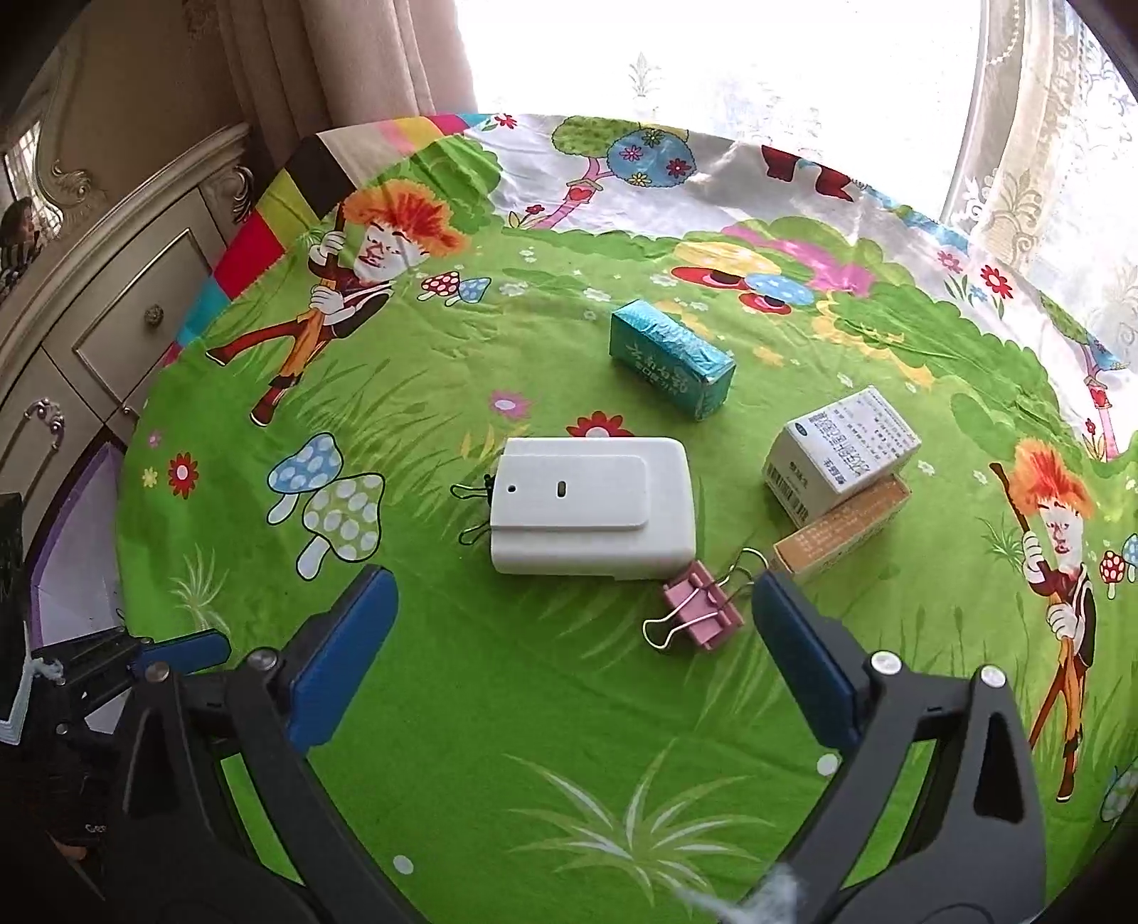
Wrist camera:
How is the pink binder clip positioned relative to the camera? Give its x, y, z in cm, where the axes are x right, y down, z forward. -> (4.7, 6.5, 14.9)
